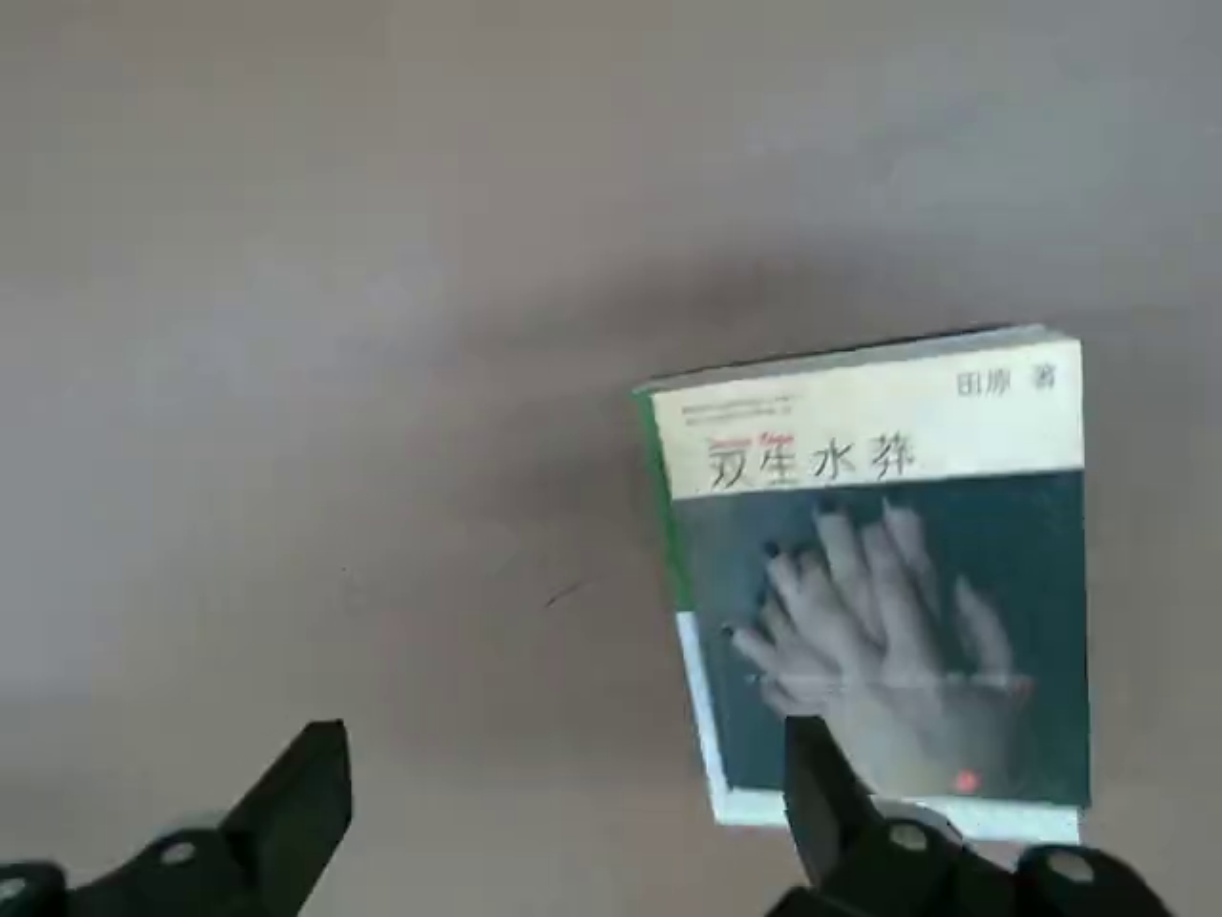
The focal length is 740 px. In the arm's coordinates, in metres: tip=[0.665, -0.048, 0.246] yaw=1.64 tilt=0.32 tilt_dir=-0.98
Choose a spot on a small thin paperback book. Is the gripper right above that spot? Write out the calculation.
Small thin paperback book: pixel (888, 614)
Spot straight below the gripper: (711, 472)
Error right in the picture: about 0.080 m
Error up in the picture: about -0.061 m
Picture right, in the arm's axes = (cos(yaw), sin(yaw)) = (cos(1.64), sin(1.64)) = (-0.069, 0.998)
Picture up, in the arm's axes = (-sin(yaw), cos(yaw)) = (-0.998, -0.069)
Move = error right * picture right + error up * picture up = 0.080 * (-0.069, 0.998) + (-0.061) * (-0.998, -0.069) = (0.055, 0.084) m
Target = tip + move = (0.665, -0.048) + (0.055, 0.084) = (0.720, 0.036) m
Distance to move = sqrt(0.055^2 + 0.084^2) = 0.100 m
Lined up (within 0.02 m)? 0.100 >= 0.02, so no
